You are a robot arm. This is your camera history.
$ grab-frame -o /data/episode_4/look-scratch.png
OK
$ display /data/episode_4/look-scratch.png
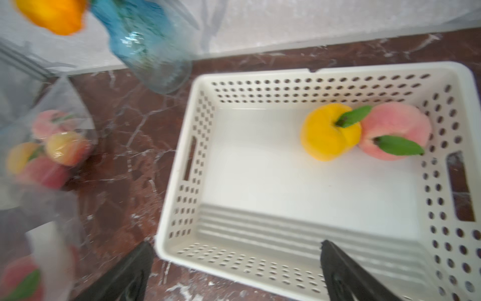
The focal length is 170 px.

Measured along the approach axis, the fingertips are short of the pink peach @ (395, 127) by 13 cm.
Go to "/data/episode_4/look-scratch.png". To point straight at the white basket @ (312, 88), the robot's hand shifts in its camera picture up.
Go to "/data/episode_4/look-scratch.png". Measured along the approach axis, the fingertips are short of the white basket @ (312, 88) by 21 cm.
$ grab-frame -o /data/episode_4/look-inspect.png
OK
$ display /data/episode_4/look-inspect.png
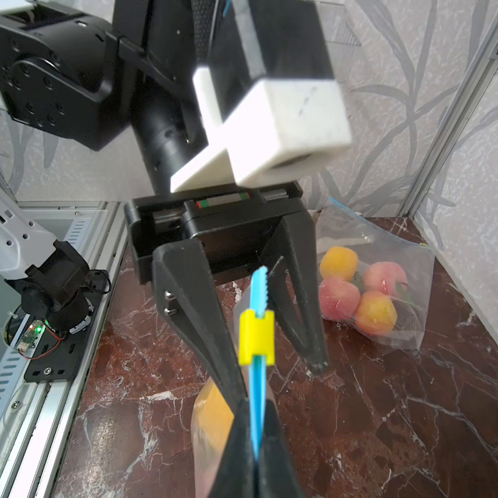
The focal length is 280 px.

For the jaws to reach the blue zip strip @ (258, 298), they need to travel 0 cm to the right, 3 cm up and 1 cm forward.
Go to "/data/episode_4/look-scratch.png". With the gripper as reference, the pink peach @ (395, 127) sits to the right.
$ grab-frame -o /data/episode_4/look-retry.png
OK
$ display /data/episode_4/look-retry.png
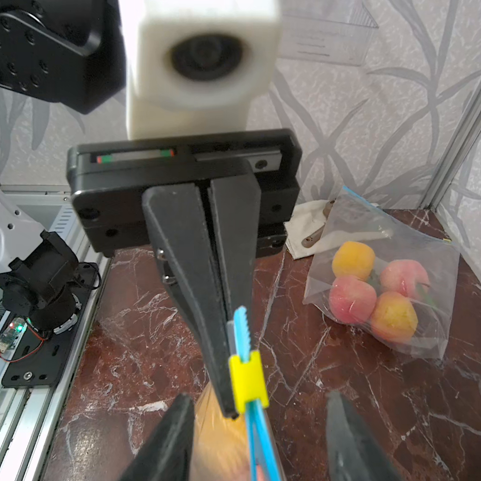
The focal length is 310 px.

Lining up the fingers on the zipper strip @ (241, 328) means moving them 1 cm to the left and 1 cm up.
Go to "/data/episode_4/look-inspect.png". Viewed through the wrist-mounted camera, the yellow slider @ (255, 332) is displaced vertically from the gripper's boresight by 3 cm up.
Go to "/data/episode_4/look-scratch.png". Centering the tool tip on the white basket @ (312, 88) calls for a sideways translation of 12 cm to the right.
